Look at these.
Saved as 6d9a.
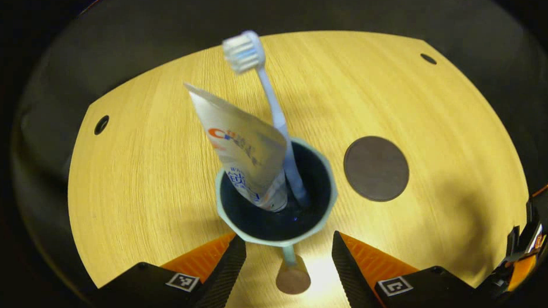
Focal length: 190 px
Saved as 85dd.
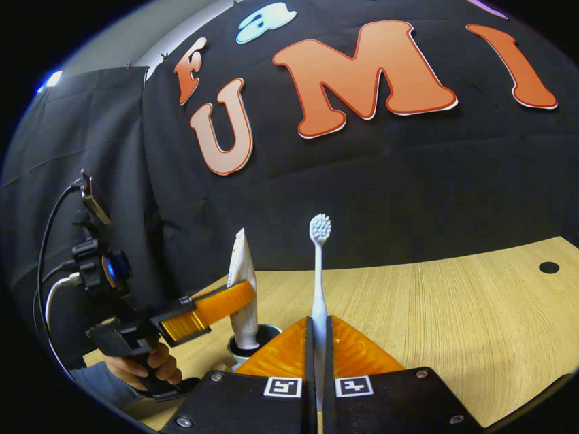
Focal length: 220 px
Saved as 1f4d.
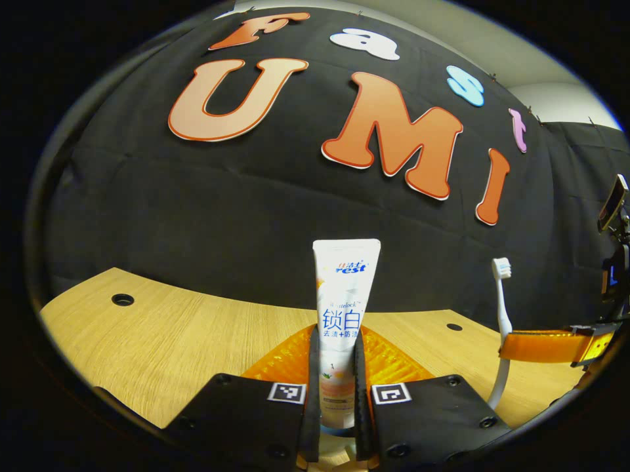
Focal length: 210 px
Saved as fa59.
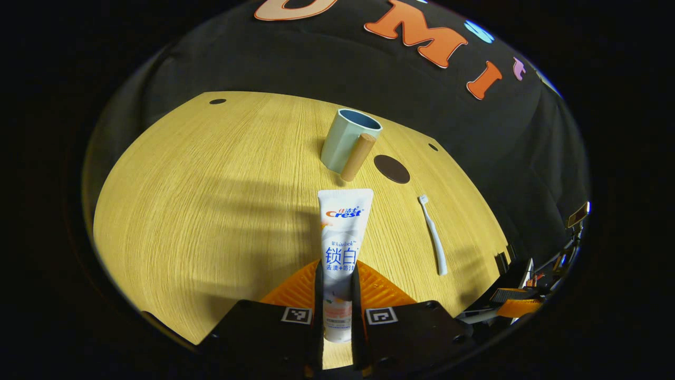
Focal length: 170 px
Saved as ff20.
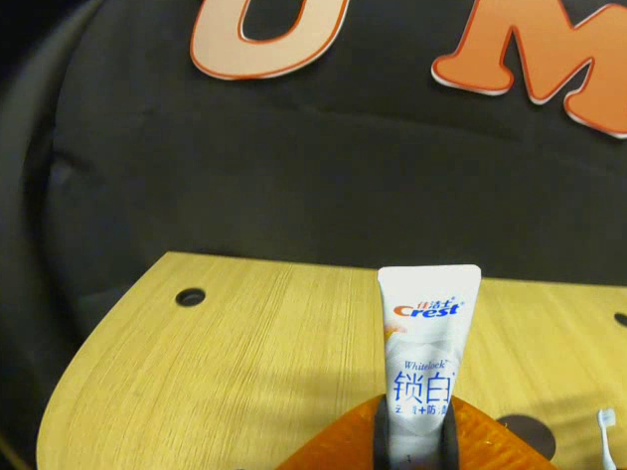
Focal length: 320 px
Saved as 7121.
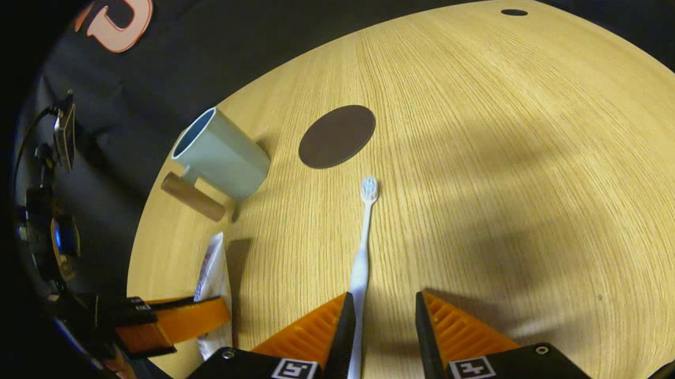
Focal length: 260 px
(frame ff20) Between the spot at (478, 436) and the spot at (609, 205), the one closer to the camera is the spot at (478, 436).
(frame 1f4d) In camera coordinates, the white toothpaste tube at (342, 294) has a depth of 0.12 m.
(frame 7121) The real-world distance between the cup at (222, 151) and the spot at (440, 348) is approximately 0.25 m.
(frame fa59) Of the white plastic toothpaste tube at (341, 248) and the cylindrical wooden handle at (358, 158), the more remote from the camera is the cylindrical wooden handle.
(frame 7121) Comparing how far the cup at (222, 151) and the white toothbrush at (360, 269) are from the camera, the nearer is the white toothbrush.
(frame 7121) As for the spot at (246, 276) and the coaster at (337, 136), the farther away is the coaster at (337, 136).
